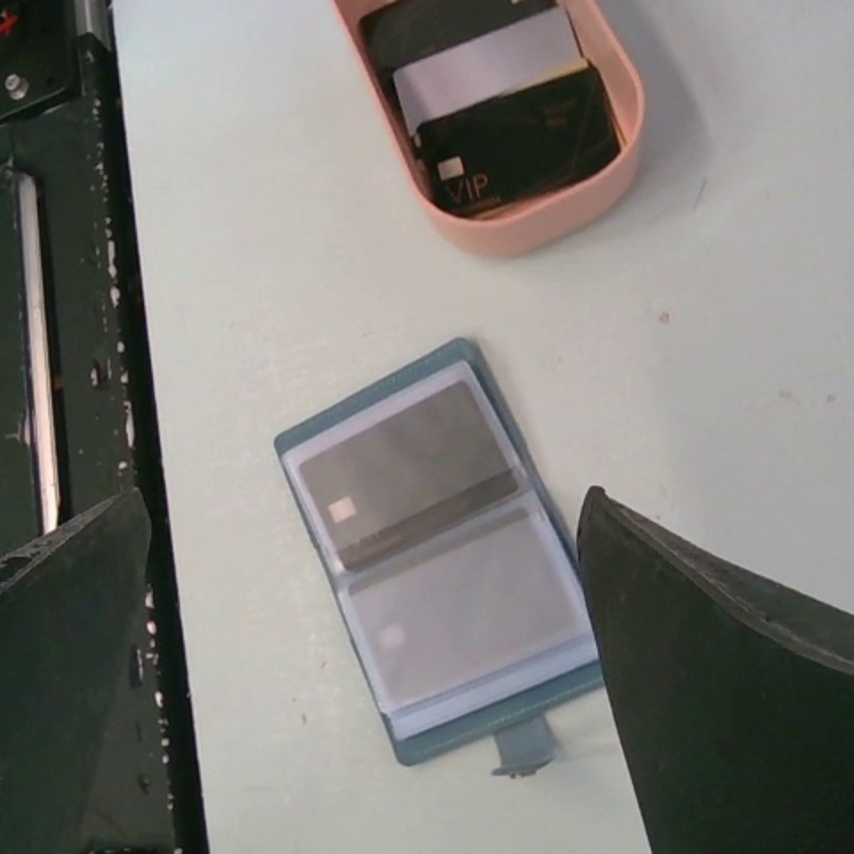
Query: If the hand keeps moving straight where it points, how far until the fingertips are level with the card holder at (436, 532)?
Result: 0.090 meters more.
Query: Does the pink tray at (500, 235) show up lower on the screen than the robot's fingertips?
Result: No.
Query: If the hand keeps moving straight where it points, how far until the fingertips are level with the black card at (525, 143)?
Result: 0.242 meters more.
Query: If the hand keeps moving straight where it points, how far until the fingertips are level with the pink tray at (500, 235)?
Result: 0.189 meters more.
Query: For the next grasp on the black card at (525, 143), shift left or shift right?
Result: Confirmed: right.
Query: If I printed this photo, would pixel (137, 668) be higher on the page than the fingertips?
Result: No.
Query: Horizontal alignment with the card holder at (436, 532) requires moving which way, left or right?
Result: Going by the photo, right.
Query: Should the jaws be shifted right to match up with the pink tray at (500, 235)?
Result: Yes.
